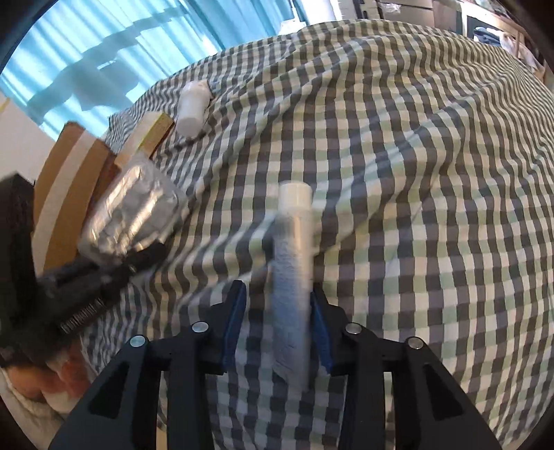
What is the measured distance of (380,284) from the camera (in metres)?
0.11

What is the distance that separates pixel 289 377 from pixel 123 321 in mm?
196

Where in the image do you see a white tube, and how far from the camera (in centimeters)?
[296,222], 11.3 centimeters

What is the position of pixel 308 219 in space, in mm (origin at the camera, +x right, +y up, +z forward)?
(17, 7, 115)

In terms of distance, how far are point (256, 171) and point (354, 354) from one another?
5.69 inches

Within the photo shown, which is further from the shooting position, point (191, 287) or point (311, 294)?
point (191, 287)

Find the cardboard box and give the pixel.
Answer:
(69, 166)

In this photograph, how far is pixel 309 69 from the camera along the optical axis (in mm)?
166

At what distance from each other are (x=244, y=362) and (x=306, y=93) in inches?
8.62

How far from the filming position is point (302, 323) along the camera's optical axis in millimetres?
103

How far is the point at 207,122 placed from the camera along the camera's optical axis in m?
0.22

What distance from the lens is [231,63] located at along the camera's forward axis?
0.26m

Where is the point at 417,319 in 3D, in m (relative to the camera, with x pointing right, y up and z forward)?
(0.076, -0.047, 0.091)

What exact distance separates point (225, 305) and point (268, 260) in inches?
1.83

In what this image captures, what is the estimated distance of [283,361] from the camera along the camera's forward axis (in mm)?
104

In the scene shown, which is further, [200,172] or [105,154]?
[105,154]

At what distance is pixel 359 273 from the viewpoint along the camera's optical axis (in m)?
0.11

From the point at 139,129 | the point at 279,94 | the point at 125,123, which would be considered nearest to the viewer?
the point at 279,94

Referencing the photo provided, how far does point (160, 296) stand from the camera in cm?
16.1
